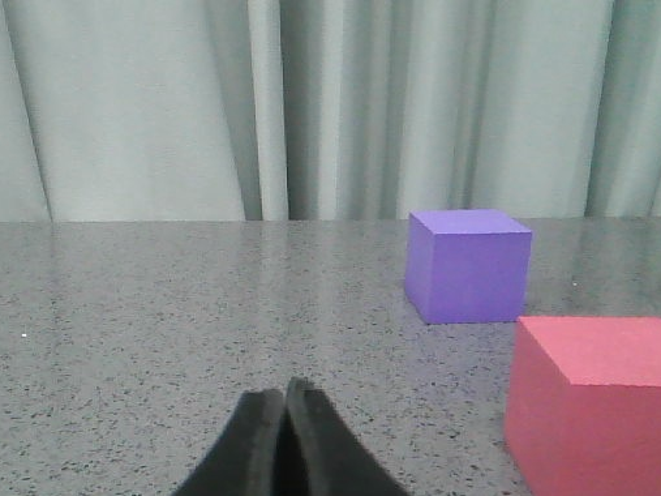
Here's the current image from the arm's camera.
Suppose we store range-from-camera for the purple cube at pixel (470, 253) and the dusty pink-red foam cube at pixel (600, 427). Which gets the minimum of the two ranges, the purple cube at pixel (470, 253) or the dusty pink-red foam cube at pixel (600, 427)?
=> the dusty pink-red foam cube
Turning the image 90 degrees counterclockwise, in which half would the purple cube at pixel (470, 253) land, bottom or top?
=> top
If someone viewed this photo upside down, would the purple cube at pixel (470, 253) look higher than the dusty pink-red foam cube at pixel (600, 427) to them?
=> no
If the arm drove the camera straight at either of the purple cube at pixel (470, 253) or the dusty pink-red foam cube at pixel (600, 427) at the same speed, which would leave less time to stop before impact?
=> the dusty pink-red foam cube
